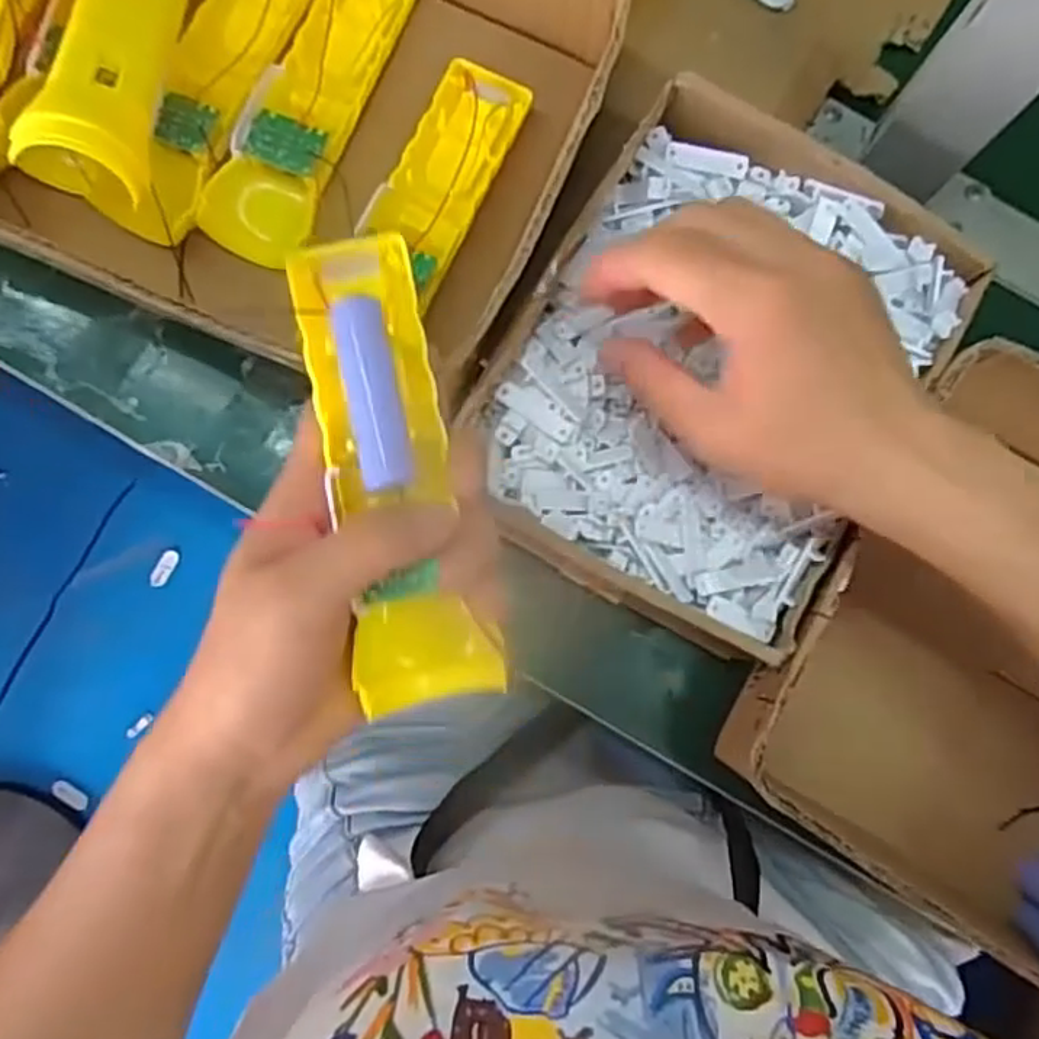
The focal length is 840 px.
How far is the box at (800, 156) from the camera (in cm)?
38.3
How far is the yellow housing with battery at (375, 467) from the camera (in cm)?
29.1
